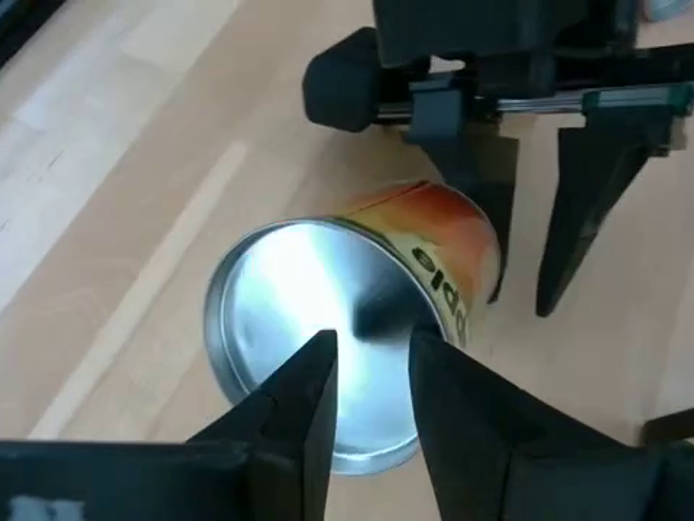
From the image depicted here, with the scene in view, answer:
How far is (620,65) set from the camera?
154 mm

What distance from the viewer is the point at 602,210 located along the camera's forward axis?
0.166m

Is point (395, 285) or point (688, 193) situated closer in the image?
point (395, 285)

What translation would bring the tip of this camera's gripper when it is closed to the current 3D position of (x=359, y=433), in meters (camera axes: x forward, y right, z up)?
(0.016, -0.002, -0.027)

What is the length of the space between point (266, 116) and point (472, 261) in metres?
0.156

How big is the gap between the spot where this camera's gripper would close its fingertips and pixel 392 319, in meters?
0.016

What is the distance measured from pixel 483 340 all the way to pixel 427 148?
3.52 inches

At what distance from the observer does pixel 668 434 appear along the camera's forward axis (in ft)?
0.600

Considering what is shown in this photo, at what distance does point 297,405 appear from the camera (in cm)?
6.8

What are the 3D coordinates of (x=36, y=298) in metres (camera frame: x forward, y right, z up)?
(0.212, -0.146, -0.018)

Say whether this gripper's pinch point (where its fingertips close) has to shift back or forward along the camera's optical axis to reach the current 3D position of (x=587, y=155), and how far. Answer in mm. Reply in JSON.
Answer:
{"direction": "forward", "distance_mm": 44}

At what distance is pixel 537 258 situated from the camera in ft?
0.750

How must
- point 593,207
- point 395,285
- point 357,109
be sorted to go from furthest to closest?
1. point 357,109
2. point 593,207
3. point 395,285

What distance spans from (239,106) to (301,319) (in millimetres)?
170

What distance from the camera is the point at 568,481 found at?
0.047m

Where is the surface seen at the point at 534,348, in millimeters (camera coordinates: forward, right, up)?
(212, 84, -39)

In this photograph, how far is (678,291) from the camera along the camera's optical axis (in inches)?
8.84

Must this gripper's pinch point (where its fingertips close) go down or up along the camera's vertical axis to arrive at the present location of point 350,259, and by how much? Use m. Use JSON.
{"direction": "up", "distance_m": 0.020}

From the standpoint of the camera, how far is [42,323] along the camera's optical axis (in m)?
0.208

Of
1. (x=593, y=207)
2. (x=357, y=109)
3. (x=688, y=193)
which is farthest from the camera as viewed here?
(x=688, y=193)

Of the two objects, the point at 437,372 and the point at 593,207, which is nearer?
the point at 437,372

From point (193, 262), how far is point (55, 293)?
65mm

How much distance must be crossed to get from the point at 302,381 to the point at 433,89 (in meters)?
0.144

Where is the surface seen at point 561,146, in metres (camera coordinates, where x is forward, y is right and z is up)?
(0.157, 0.071, 0.037)

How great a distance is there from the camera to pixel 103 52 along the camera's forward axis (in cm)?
26.8

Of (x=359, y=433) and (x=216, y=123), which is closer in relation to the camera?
(x=359, y=433)

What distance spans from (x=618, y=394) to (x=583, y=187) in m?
0.101
